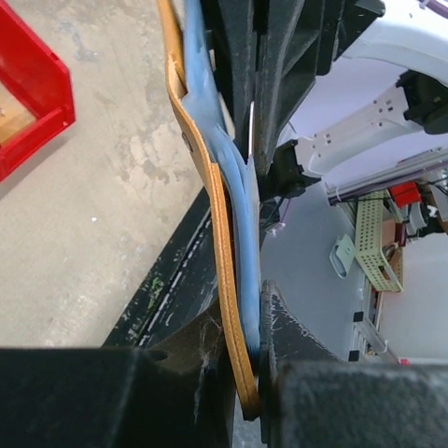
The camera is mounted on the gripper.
fingertips → the leather at [208, 170] (inches): 2.9
